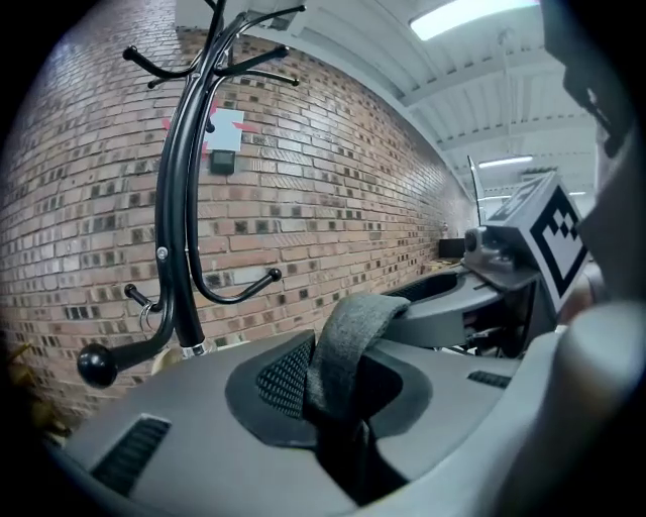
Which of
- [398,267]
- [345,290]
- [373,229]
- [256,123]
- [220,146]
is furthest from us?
[398,267]

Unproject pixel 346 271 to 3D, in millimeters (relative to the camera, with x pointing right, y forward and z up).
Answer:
(112, 782, -70)

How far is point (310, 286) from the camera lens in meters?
0.665

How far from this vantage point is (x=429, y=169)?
1.560 m

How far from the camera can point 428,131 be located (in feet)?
5.817

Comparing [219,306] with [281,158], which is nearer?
[219,306]

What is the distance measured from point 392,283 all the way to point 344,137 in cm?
100.3

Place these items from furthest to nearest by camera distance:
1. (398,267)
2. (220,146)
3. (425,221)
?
(425,221) → (398,267) → (220,146)

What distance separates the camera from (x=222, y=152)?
16.71 inches

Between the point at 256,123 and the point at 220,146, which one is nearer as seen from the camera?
the point at 220,146

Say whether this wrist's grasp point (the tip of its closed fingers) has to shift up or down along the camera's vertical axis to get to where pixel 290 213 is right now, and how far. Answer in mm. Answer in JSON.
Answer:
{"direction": "up", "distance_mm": 235}

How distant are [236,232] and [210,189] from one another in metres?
0.182

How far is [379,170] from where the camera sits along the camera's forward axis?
3.058 feet

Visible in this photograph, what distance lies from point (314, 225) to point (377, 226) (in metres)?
0.452

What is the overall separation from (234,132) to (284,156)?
8.86 inches

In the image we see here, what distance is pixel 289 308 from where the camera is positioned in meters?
0.610

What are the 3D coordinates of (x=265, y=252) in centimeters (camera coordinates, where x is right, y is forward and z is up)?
(-22.4, 55.2, 1.8)

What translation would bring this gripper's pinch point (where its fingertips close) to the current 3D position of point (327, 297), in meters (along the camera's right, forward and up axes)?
(0.003, 0.609, -0.138)

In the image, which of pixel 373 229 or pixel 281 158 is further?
pixel 373 229

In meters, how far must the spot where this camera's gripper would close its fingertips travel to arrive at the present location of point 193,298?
0.166

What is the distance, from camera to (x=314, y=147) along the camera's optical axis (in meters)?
0.646

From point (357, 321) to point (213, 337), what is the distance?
0.608m

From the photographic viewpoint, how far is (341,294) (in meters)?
0.768

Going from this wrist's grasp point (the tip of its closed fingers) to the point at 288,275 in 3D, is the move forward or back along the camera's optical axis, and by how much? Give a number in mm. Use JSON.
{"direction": "forward", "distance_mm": 496}

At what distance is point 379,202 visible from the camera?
0.926 meters

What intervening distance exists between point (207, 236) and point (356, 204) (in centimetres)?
72.1

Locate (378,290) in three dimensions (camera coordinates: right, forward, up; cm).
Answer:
(34.2, 94.4, -21.1)
